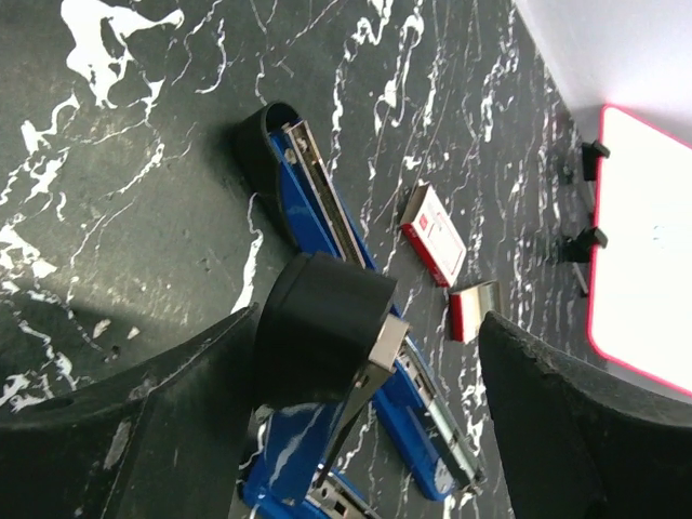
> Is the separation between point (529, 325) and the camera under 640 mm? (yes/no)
Yes.
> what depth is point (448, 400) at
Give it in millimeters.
354 mm.
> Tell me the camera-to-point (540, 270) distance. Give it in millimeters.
527 mm.
